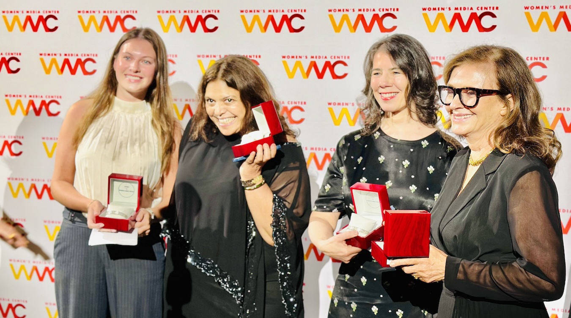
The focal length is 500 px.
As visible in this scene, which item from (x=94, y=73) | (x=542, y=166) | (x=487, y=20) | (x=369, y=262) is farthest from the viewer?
(x=94, y=73)

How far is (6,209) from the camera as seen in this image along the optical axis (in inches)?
142

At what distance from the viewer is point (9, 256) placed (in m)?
3.64

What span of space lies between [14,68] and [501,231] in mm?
3258

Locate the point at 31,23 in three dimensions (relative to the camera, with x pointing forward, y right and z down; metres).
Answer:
(3.41, -1.72, -0.92)

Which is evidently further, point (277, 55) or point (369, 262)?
point (277, 55)

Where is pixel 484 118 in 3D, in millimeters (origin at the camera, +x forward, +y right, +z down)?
(1823, 722, -145)

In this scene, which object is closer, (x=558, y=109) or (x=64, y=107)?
(x=558, y=109)

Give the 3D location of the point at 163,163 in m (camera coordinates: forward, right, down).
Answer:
(2.84, -0.69, 0.02)

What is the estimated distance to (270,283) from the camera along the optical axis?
259 cm

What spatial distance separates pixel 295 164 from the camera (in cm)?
263

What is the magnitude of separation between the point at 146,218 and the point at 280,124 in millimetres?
882

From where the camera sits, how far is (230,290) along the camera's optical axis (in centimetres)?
262

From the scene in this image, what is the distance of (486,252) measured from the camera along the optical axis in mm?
1702

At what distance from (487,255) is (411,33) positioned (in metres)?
1.60

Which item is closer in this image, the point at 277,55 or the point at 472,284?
the point at 472,284

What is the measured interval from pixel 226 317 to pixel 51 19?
7.53ft

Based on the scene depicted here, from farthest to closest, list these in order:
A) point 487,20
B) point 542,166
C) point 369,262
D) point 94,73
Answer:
point 94,73, point 487,20, point 369,262, point 542,166

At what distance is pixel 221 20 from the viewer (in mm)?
3164

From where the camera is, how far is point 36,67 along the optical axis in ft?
11.3

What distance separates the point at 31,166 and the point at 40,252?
62cm

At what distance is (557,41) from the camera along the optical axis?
107 inches

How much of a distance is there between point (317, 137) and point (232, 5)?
0.98m
